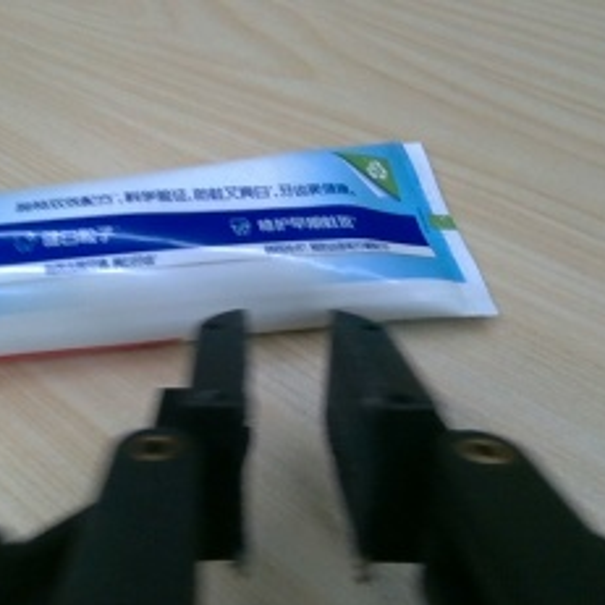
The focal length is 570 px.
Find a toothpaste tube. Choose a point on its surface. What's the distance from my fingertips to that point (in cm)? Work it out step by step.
Where the fingertips would meet: at (274, 347), depth ≈ 11.2 cm
Toothpaste tube: at (286, 237), depth ≈ 13.7 cm
Forward = object depth − fingertip depth = 13.7 − 11.2 = 2.5 cm
Right of the fingertips ≈ 0.5 cm
Down from the fingertips ≈ -2.5 cm
Straight-line distance = √(forward² + right² + down²) = √(2.5² + 0.5² + (-2.5)²) = 3.6 cm
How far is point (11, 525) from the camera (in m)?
0.125
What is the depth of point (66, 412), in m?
0.138
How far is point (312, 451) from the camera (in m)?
0.130
